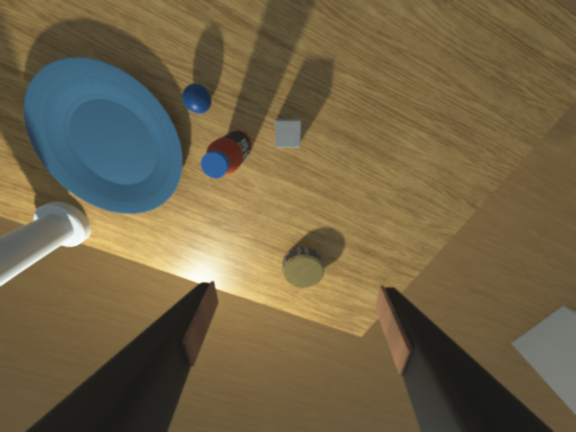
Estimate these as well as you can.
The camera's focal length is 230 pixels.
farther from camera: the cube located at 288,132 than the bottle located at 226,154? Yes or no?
yes
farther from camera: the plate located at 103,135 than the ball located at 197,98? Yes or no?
yes
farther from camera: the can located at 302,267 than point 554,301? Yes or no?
no
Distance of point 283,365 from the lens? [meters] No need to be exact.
1.96 m from the camera.
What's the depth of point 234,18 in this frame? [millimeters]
Depth: 316 mm.
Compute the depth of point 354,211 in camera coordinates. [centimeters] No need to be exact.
Its depth is about 44 cm.
